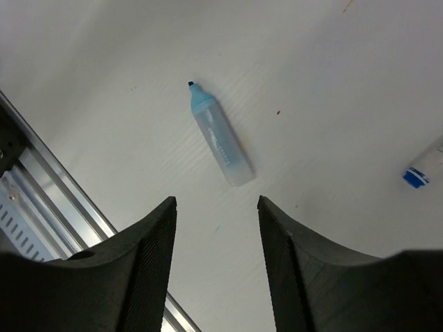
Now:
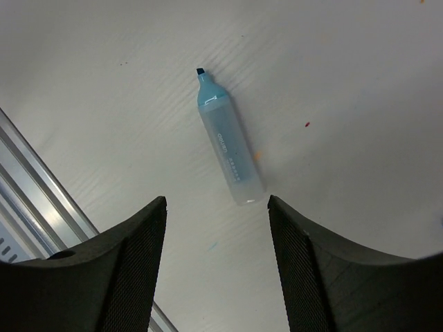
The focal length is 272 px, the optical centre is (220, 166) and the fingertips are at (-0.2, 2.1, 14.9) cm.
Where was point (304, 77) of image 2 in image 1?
[269, 77]
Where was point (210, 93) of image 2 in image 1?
[199, 99]
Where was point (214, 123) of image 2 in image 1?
[204, 120]
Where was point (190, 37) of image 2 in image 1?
[180, 61]
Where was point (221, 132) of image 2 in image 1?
[211, 126]
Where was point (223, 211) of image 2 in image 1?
[220, 194]
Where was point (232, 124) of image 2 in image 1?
[218, 119]
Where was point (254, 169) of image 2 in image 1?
[241, 154]
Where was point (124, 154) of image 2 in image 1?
[137, 160]
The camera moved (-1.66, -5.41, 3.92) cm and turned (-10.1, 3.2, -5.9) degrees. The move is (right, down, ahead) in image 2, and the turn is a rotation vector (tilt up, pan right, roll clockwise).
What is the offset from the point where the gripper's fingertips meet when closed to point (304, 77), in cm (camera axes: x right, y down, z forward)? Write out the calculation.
In image 1: (269, 77)
Lens distortion: small
Without the rotation = (269, 77) rotated by (10.1, -3.2, 5.9) degrees = (269, 27)
Disparity in y = 27 - 77 = -50 px
Pixels from centre = 27 - 166 = -139 px
Depth = (focal length * move down - pixels from centre * move ahead) / disparity = (272 * (-5.41) - (-139) * 3.92) / (-50) = (-1471.52 - (-544.88)) / (-50) = -926.64 / (-50) = 18.5 cm
Right of the camera = (x - centre x) * depth / focal length = (304 - 220) * 18.5 / 272 = 5.7 cm
Down from the camera = (y - centre y) * depth / focal length = (77 - 166) * 18.5 / 272 = -6.1 cm
Offset = (right, down, depth) - fingertips = (5.7, -6.1, 18.5) - (-0.2, 2.1, 14.9) = (5.9, -8.2, 3.6) cm
Would the fingertips close on that exact spot? no
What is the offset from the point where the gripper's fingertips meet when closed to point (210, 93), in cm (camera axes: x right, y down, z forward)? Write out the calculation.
In image 1: (199, 99)
Lens distortion: small
Without the rotation = (199, 99) rotated by (10.1, -3.2, 5.9) degrees = (192, 42)
Disparity in y = 42 - 93 = -51 px
Pixels from centre = 42 - 166 = -124 px
Depth = (focal length * move down - pixels from centre * move ahead) / disparity = (272 * (-5.41) - (-124) * 3.92) / (-51) = (-1471.52 - (-486.08)) / (-51) = -985.44 / (-51) = 19.3 cm
Right of the camera = (x - centre x) * depth / focal length = (210 - 220) * 19.3 / 272 = -0.7 cm
Down from the camera = (y - centre y) * depth / focal length = (93 - 166) * 19.3 / 272 = -5.2 cm
Offset = (right, down, depth) - fingertips = (-0.7, -5.2, 19.3) - (-0.2, 2.1, 14.9) = (-0.5, -7.3, 4.4) cm
Would the fingertips close on that exact spot? no
